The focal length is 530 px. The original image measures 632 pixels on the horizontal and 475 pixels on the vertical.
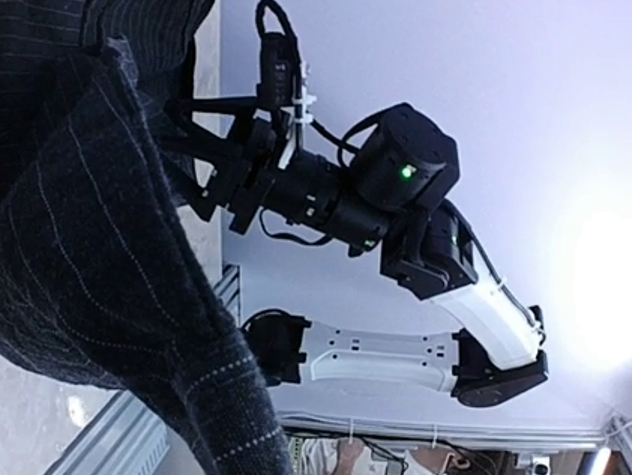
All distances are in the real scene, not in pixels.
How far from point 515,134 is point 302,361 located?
47.1 centimetres

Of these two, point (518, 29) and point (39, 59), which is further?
point (518, 29)

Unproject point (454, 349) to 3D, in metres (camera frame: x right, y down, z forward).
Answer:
(0.172, 0.137, 0.633)

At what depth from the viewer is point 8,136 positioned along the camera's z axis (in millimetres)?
290

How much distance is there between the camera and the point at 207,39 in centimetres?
67.4

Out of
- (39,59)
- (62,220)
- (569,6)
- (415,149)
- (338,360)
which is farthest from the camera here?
(569,6)

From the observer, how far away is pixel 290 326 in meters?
0.658

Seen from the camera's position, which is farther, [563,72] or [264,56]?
[563,72]

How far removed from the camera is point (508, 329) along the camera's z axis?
21.44 inches

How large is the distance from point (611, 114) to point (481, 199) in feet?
0.852

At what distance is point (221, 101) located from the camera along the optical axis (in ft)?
1.410

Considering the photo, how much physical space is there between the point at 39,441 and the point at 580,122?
819 millimetres

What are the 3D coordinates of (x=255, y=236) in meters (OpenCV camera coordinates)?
(-0.099, -0.001, 0.876)

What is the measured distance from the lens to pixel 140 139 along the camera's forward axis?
0.114m

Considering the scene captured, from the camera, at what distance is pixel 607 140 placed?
0.752 meters

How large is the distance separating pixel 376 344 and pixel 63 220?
0.558m

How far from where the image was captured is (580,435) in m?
0.868

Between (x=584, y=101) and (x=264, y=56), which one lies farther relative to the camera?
(x=584, y=101)

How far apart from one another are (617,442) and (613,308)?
25.2cm

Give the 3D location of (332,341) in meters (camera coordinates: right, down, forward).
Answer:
(0.021, 0.127, 0.639)

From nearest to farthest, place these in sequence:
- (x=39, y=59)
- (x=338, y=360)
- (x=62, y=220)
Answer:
(x=62, y=220)
(x=39, y=59)
(x=338, y=360)

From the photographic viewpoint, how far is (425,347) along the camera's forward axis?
25.00 inches

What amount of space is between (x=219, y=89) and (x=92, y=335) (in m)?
0.684
